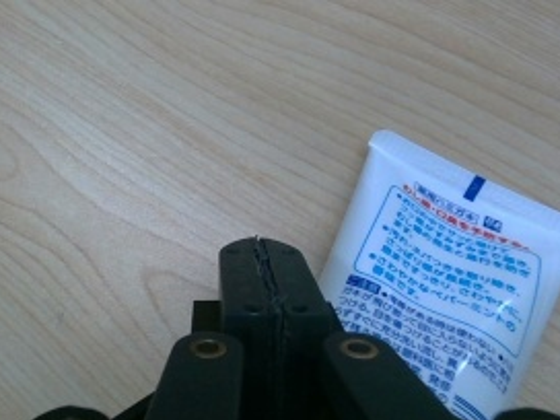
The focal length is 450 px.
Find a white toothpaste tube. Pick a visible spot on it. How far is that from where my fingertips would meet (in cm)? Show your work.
Where the fingertips would meet: at (255, 272), depth: about 11.2 cm
White toothpaste tube: at (449, 262), depth: about 12.0 cm
Forward = object depth - fingertip depth = 12.0 - 11.2 = 0.8 cm
Right of the fingertips: about 5.3 cm
Down from the fingertips: about -0.2 cm
Distance = sqrt(forward^2 + right^2 + down^2) = sqrt(0.8^2 + 5.3^2 + (-0.2)^2) = 5.4 cm
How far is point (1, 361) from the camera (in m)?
0.119
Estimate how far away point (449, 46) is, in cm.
14.7
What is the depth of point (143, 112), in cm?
14.2
